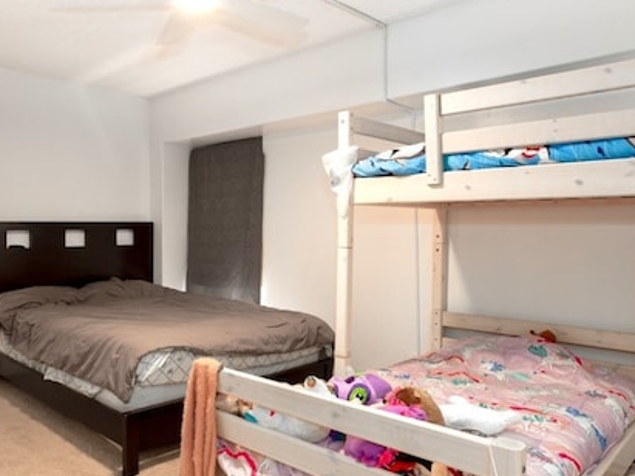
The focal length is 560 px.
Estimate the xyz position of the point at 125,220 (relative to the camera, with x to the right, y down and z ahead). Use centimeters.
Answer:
(-174, -16, 487)

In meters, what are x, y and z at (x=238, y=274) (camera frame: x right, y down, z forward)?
(-0.66, 0.30, 4.58)

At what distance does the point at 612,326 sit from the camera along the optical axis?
2905 mm

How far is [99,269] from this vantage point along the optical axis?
179 inches

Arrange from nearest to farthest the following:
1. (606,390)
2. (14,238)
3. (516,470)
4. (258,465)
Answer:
(516,470)
(258,465)
(606,390)
(14,238)

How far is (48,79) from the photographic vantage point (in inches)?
170

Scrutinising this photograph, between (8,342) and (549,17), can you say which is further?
(8,342)

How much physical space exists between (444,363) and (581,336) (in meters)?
0.72

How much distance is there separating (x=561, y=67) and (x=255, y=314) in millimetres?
2147

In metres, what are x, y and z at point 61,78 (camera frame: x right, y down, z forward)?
(-2.07, -1.30, 4.31)

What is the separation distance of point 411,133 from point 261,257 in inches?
71.6

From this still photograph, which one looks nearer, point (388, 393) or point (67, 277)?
point (388, 393)

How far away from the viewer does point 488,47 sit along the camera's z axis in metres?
3.04

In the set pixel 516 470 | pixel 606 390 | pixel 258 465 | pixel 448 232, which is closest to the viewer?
pixel 516 470

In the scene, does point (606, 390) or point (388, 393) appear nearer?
point (388, 393)

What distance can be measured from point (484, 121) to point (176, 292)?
2598 millimetres

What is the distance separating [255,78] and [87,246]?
196cm

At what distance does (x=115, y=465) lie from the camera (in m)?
2.58

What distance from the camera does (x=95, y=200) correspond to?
4629mm

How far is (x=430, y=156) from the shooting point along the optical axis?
2197mm

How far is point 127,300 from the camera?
4.09 meters

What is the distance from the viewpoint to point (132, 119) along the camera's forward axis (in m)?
4.91

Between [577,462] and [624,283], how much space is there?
1.36 m
